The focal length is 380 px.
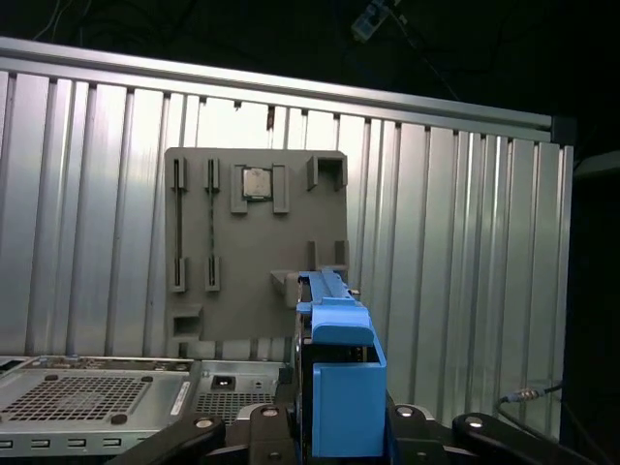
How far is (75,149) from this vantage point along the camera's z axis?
41.9cm

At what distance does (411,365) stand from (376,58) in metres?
1.191

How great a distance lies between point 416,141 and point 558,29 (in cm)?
147.4

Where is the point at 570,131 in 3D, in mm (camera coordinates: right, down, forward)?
(356, -146, 518)

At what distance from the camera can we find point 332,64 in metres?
1.327

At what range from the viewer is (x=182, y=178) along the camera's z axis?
408mm

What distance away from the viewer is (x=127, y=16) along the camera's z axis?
3.983 ft

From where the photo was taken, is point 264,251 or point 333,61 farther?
point 333,61

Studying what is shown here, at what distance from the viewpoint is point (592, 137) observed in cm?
149.9

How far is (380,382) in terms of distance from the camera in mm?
108

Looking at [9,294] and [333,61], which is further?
[333,61]

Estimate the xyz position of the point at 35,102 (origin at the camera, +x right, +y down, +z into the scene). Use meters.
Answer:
(-0.300, -0.148, 0.413)

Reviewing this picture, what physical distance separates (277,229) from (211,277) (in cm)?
9.2

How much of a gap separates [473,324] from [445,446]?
1.420 ft

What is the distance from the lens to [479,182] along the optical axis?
50.2 cm

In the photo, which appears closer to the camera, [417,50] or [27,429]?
[27,429]

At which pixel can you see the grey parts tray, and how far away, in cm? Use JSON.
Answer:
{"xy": [257, 243], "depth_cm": 43.9}

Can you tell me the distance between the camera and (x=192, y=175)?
42.9 cm
